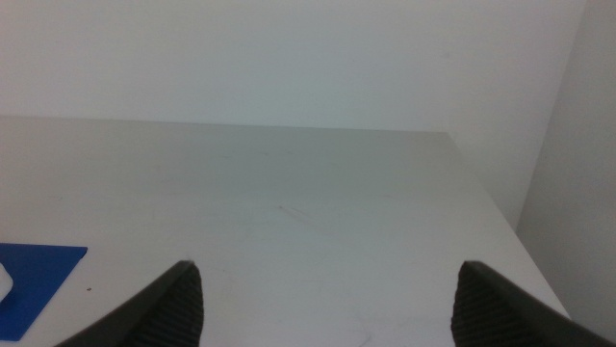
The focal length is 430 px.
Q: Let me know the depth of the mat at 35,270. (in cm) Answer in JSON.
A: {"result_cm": 35.8}
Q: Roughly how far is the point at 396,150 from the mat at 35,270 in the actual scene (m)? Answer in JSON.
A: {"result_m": 0.439}
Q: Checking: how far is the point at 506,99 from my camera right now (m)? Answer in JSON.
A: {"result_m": 0.648}
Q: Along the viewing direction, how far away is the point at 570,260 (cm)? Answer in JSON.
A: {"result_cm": 59.8}
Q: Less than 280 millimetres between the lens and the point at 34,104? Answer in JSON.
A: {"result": false}
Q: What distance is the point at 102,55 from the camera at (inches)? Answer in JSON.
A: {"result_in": 24.0}
